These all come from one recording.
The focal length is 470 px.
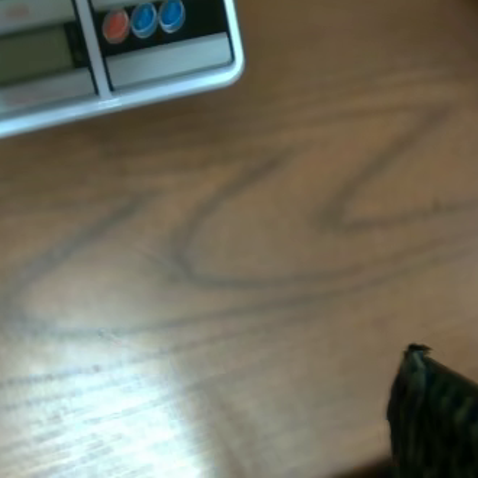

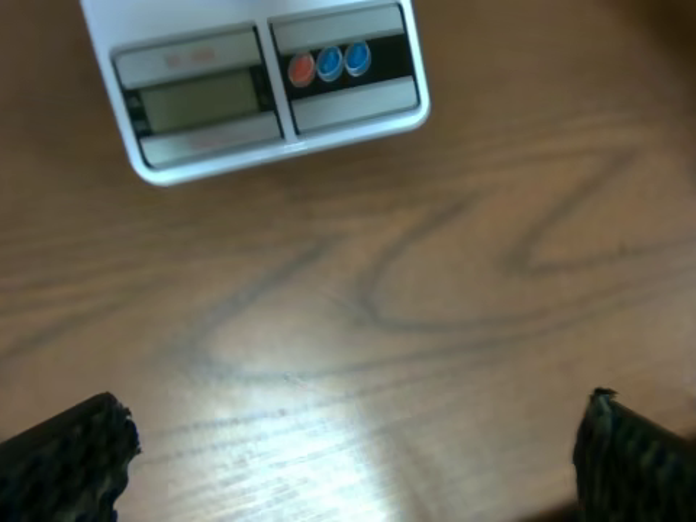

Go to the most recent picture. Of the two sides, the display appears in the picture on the left.
